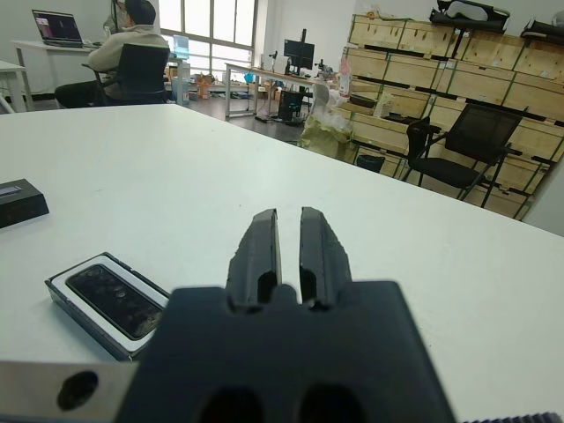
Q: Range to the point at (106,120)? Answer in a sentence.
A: The distance from the camera to the point at (106,120) comes out to 0.652 m.
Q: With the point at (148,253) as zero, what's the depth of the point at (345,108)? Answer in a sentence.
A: With the point at (148,253) set to zero depth, the point at (345,108) sits at 2.647 m.
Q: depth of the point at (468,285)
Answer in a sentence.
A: The point at (468,285) lies at roughly 0.313 m from the camera.
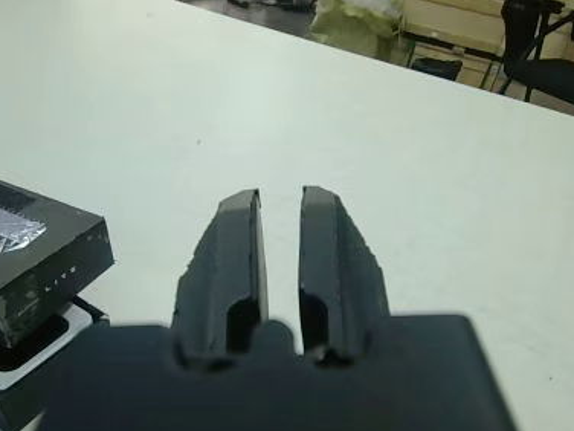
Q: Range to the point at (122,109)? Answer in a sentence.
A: The distance from the camera to the point at (122,109) comes out to 0.405 m.
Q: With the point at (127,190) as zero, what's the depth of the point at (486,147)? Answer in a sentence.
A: With the point at (127,190) set to zero depth, the point at (486,147) sits at 0.138 m.
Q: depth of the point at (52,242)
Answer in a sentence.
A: The point at (52,242) lies at roughly 0.173 m from the camera.
